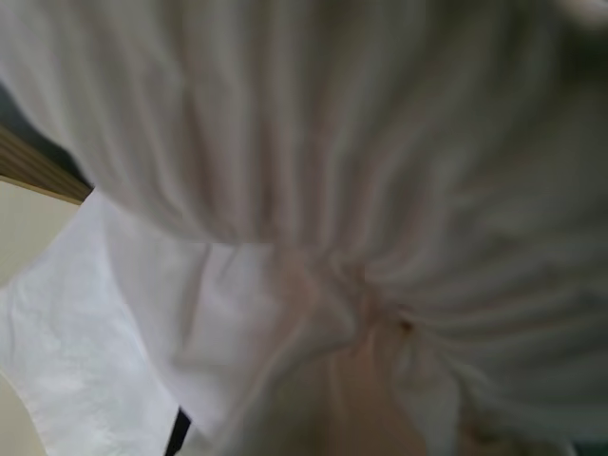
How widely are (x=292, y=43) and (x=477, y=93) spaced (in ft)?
0.185

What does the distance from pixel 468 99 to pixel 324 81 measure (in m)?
0.043

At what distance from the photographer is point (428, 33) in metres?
0.102

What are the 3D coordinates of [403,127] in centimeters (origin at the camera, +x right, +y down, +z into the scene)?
(3.1, -3.0, 11.3)

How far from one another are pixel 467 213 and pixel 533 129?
0.095ft

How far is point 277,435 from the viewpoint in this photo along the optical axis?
0.361 ft

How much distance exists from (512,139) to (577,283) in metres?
0.046

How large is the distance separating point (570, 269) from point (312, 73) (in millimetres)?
96

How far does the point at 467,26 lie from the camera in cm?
10.1

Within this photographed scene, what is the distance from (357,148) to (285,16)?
0.045m

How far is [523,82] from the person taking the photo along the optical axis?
0.103 metres

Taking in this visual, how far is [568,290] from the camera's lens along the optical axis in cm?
10.9

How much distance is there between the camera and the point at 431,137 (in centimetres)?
11.1

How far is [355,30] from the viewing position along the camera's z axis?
0.347 ft

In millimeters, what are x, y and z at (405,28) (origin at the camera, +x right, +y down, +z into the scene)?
(29, -55, 102)

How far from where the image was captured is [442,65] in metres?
0.105

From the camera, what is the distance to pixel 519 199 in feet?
0.349

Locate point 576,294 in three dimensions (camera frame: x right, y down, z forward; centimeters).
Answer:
(8.1, 1.9, 10.9)
